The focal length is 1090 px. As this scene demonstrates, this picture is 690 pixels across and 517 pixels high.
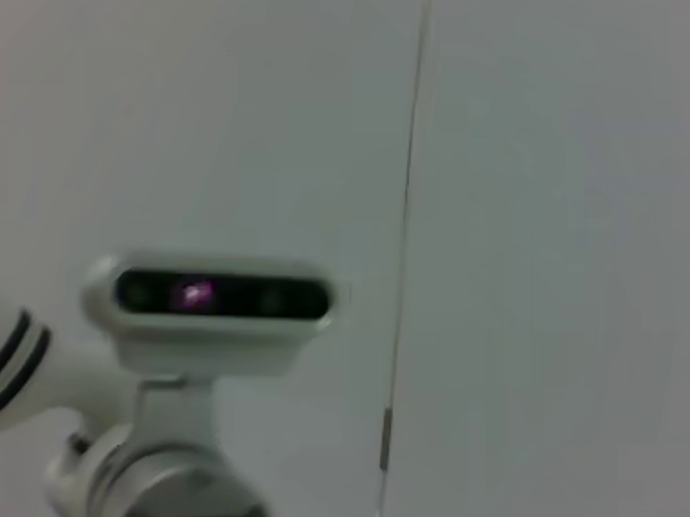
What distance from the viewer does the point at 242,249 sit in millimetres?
649

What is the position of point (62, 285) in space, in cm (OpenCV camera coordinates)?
(-16.4, 1.6, 63.8)

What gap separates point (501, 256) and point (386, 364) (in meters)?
0.097

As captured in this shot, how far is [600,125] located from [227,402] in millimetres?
284

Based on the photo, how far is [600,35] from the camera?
0.673 metres

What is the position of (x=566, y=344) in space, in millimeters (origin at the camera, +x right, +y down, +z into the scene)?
(137, 54, 672)

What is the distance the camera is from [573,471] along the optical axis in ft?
2.203

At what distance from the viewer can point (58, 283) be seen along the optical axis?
0.638 meters

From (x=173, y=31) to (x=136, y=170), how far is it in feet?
0.274

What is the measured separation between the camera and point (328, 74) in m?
0.655

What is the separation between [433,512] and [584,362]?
0.432 ft

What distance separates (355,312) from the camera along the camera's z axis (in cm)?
65.7

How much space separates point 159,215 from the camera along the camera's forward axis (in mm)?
644

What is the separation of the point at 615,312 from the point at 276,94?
0.247 m

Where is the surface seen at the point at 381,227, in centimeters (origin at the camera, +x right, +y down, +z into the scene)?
(2.2, -1.9, 65.9)

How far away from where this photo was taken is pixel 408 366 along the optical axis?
0.661m

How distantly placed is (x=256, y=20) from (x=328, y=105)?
0.211 ft

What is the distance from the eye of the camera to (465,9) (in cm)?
66.4
